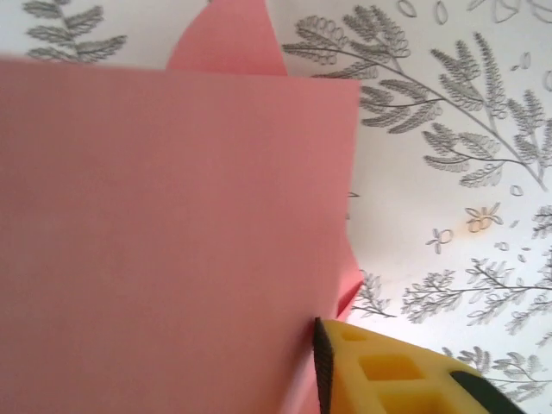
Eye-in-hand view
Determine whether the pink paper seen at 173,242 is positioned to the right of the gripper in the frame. no
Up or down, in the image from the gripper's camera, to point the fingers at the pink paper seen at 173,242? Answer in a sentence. Aiming the end effector at the pink paper seen at 173,242 requires, in the camera image, a move up.
